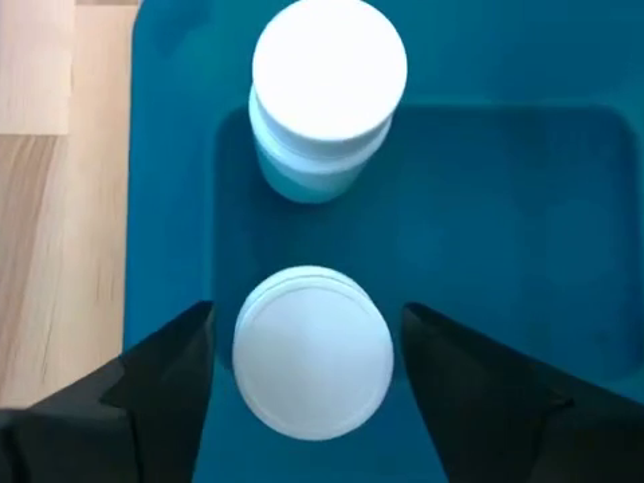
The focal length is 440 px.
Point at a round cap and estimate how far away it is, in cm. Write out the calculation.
Position in the image: (330, 55)
Opposite edges: (252, 70), (405, 70)
Size in the image = 405 - 252 = 153 px
Physical size ≈ 3.4 cm
Depth = focal length · physical size / size in the image = 440 · 3.4 / 153 = 9.8 cm
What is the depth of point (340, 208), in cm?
16.9
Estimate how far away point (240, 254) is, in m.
0.170
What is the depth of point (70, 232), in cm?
17.3
